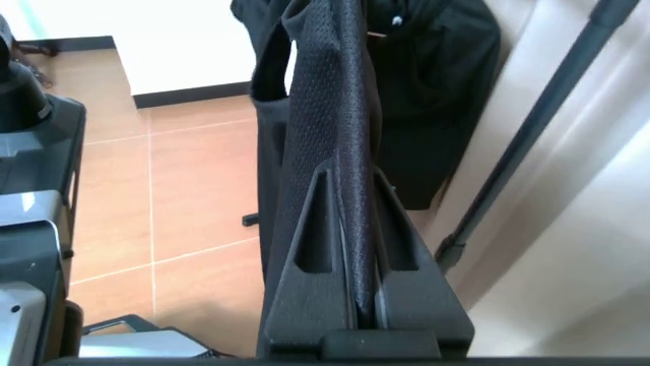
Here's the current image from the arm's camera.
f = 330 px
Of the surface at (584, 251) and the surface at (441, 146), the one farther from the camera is the surface at (441, 146).
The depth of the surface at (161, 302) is 114 cm.
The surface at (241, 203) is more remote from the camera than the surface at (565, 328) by 95 cm.
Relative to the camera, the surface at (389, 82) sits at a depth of 58 cm.
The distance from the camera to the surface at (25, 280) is 36 cm.
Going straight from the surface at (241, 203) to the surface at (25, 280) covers 112 cm.
